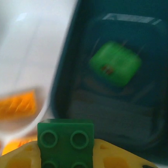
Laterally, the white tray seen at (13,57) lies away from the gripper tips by 94mm left.
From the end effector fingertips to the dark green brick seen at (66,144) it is 16mm.
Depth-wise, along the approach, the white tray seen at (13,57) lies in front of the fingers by 213mm.
